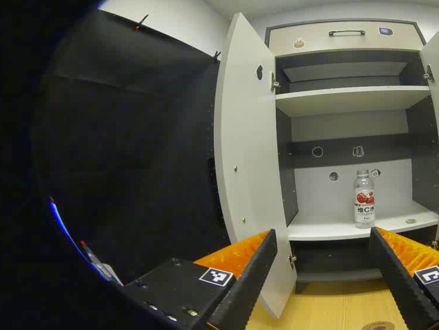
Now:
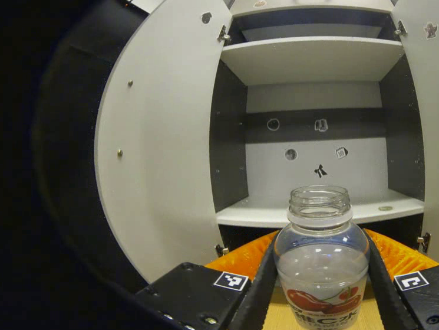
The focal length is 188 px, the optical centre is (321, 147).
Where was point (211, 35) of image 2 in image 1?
[266, 87]
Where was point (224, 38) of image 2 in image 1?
[275, 85]
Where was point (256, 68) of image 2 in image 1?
[301, 106]
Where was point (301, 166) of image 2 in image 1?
[342, 186]
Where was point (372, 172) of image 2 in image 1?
[399, 188]
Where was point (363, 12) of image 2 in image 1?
[395, 52]
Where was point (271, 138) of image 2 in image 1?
[316, 163]
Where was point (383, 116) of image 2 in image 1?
[410, 141]
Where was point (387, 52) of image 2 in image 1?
[415, 94]
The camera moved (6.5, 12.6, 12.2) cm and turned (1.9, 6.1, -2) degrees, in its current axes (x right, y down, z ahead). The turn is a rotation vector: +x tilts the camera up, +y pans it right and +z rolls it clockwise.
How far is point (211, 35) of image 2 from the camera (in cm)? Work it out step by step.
Match in image 1: (266, 87)
Lens distortion: too large to triangulate
Depth ~ 28.8 cm
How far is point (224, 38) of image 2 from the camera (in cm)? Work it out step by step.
Match in image 1: (275, 85)
Lens distortion: too large to triangulate
Depth ~ 34.5 cm
